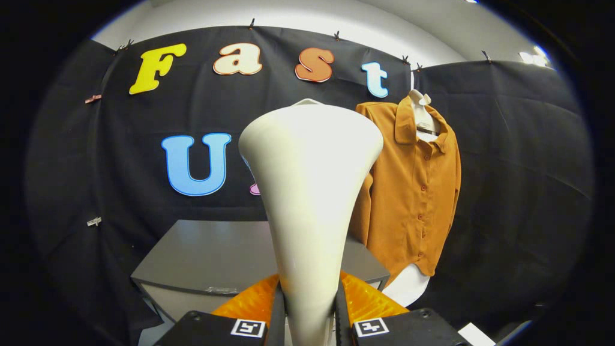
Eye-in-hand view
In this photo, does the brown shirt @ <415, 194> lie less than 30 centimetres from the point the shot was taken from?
No.

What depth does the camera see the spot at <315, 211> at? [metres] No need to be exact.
Roughly 0.10 metres.

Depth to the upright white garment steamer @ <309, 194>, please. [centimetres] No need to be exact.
It's 10 centimetres away.

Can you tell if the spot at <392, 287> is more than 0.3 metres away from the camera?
Yes.

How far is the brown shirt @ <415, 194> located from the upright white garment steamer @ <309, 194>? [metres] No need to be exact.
Straight line: 0.48 metres.

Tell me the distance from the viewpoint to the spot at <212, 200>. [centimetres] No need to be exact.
I'd say 82 centimetres.

